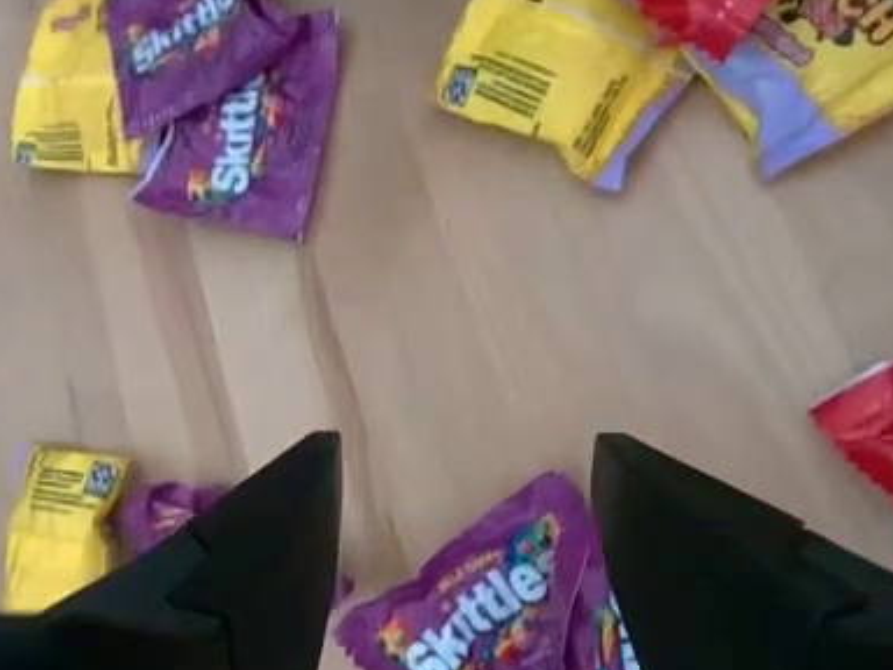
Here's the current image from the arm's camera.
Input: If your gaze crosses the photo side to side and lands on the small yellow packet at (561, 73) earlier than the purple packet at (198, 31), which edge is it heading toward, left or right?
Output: left
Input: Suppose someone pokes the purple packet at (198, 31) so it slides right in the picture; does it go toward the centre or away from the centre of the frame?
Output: toward the centre
